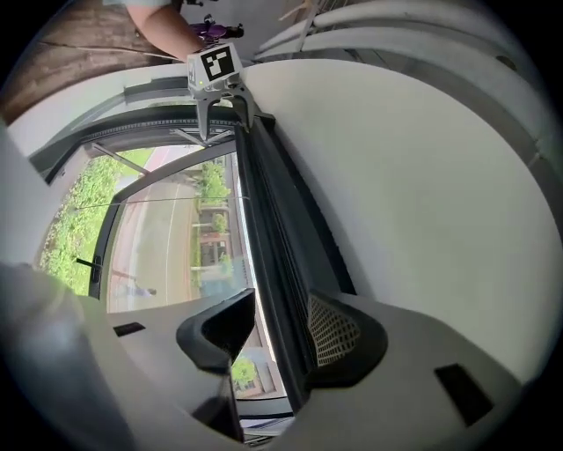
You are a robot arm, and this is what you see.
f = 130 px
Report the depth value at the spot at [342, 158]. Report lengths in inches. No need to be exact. 9
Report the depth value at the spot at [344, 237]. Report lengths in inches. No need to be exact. 10
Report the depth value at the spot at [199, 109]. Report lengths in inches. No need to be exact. 8
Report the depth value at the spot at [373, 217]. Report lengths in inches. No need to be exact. 8
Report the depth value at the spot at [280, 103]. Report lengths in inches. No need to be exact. 17
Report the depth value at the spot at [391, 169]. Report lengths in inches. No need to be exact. 6
